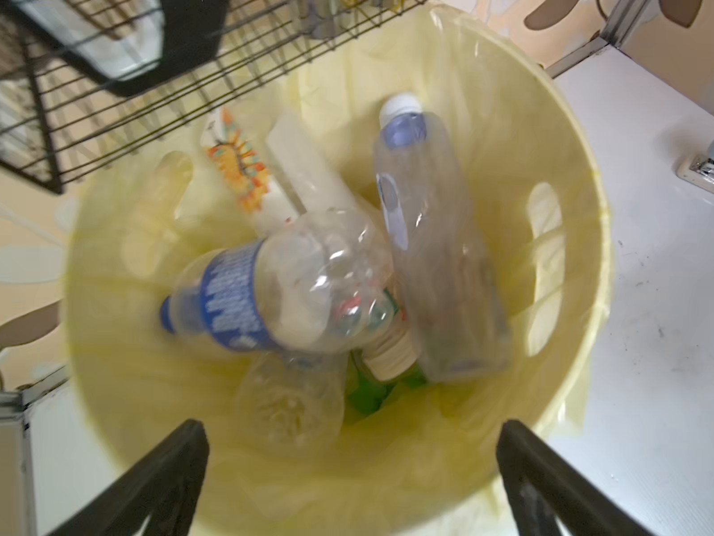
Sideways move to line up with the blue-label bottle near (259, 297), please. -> left: 4.5 centimetres
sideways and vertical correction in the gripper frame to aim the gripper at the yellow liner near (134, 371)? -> left: 11.6 centimetres / down: 3.0 centimetres
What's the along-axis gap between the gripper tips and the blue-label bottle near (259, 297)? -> 6.0 centimetres
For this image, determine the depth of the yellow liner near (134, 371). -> 15.8 centimetres
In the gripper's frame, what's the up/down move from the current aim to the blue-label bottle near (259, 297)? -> up: 1.1 centimetres
